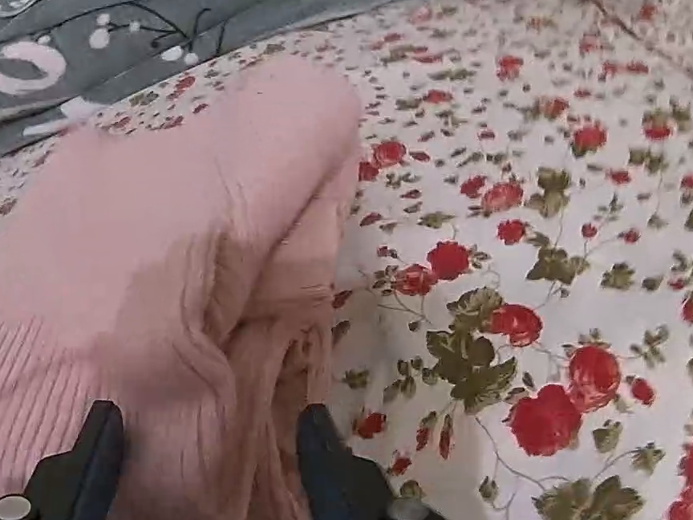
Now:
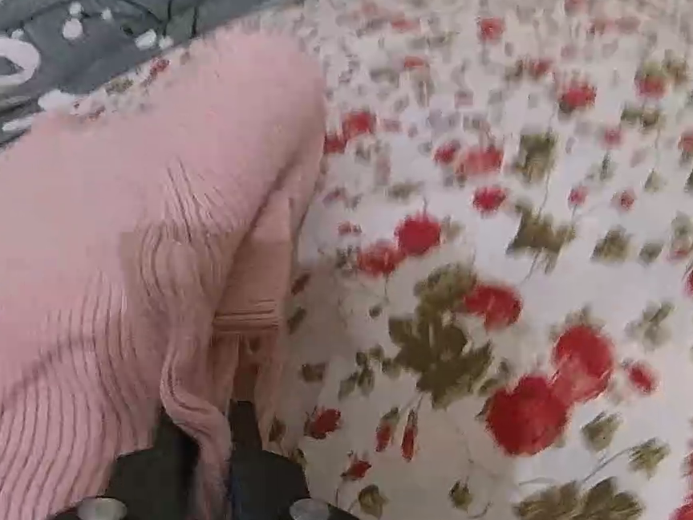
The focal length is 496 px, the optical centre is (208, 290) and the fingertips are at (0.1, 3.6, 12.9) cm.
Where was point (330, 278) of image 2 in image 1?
[370, 296]
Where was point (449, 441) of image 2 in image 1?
[479, 442]
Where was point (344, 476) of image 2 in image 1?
[389, 471]
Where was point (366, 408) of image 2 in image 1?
[409, 412]
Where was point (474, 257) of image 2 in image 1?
[499, 282]
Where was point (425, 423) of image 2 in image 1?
[459, 425]
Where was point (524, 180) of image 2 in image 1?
[542, 214]
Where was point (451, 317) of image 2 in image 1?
[481, 334]
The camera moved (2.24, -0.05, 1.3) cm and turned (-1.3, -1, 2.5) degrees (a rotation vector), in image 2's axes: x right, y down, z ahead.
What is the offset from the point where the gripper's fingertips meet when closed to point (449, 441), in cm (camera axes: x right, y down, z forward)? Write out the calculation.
Same point in image 1: (479, 442)
Lens distortion: too large to triangulate
Depth ≈ 11.3 cm
Right of the camera ≈ 6.2 cm
Down from the camera ≈ 3.9 cm
Offset = (right, down, depth) - fingertips = (6.2, 3.9, 11.3) - (0.1, 3.6, 12.9) = (6.1, 0.3, -1.6) cm
Between the fingers? no
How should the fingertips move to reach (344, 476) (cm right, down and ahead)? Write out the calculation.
Same point in image 1: (389, 471)
Lens distortion: too large to triangulate
Depth ≈ 12.2 cm
Right of the camera ≈ 3.6 cm
Down from the camera ≈ 4.9 cm
Offset = (right, down, depth) - fingertips = (3.6, 4.9, 12.2) - (0.1, 3.6, 12.9) = (3.5, 1.3, -0.7) cm
Between the fingers? maybe
